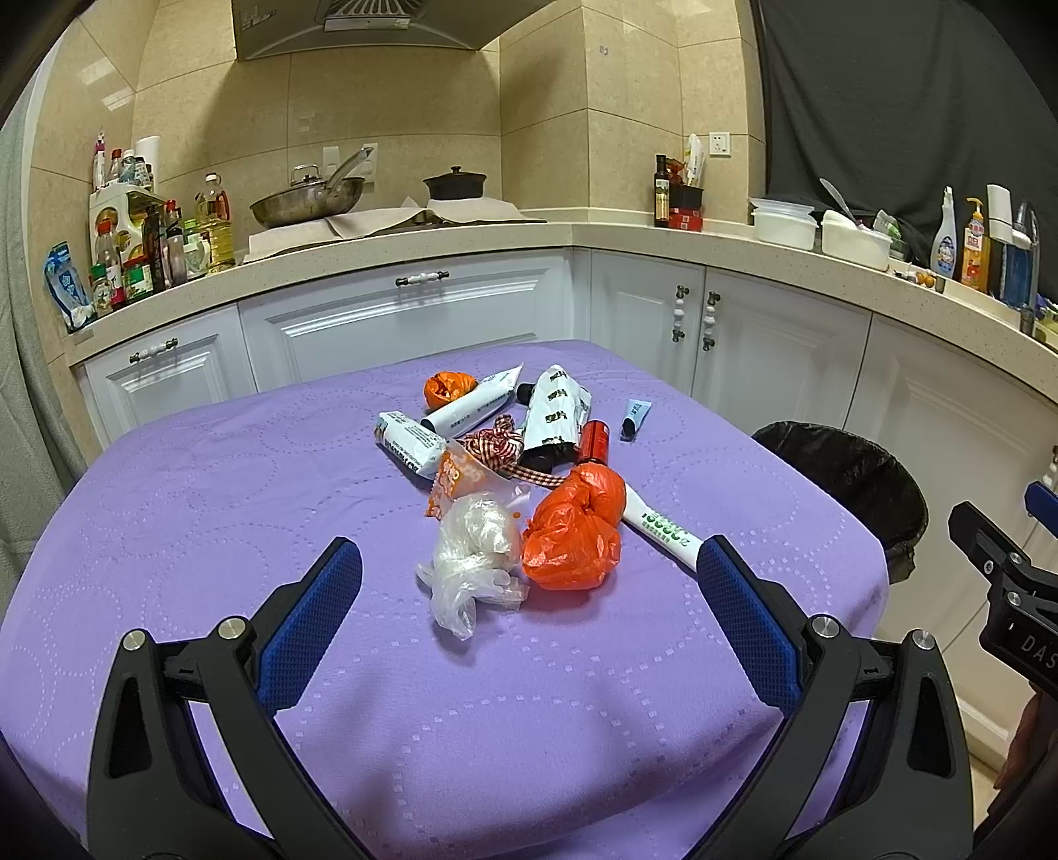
[INFO] width of the orange plastic bag near (570, 542) in scene: 1.9 inches
[INFO] range the small blue tube near (637, 410) to the orange plastic bag near (570, 542): 8.0 inches
[INFO] the purple cloth or the orange plastic bag near (570, 542) farther away: the orange plastic bag
